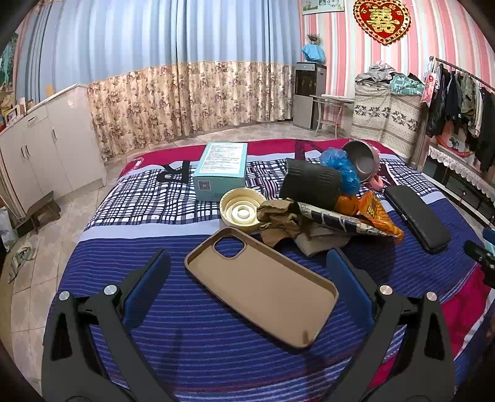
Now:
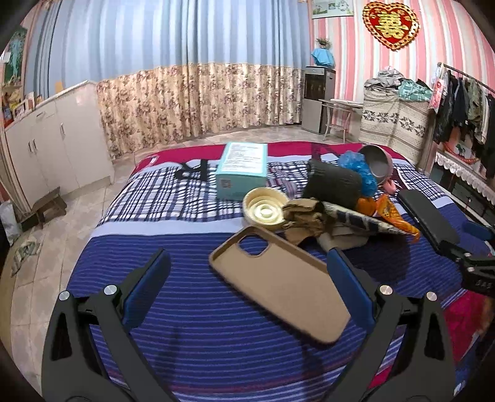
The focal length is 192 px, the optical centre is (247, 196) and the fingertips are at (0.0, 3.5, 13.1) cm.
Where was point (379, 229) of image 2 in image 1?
[357, 231]
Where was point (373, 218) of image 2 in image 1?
[353, 218]
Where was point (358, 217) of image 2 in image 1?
[334, 218]
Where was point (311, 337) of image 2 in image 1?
[284, 341]
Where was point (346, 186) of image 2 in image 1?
[326, 184]
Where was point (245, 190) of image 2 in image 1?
[222, 191]
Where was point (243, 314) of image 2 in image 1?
[217, 316]
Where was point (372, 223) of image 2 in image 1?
[349, 224]
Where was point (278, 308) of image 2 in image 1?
[252, 311]
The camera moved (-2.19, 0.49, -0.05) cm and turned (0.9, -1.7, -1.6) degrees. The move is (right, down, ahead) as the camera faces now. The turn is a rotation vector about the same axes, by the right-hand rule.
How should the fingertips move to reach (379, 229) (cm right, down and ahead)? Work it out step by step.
Same point in image 1: (357, 231)
Lens distortion: too large to triangulate
Depth: about 15.3 cm
Right of the camera: about 12.9 cm
Down from the camera: about 3.2 cm
Offset = (right, down, depth) - fingertips = (12.9, 3.2, 15.3) - (0.0, 3.5, 13.1) = (12.9, -0.3, 2.2) cm
Between the fingers? no
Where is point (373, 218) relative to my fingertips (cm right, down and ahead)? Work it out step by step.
Same point in image 1: (353, 218)
Lens distortion: too large to triangulate
Depth: about 15.9 cm
Right of the camera: about 12.4 cm
Down from the camera: about 2.2 cm
Offset = (right, down, depth) - fingertips = (12.4, 2.2, 15.9) - (0.0, 3.5, 13.1) = (12.4, -1.3, 2.8) cm
Between the fingers? no
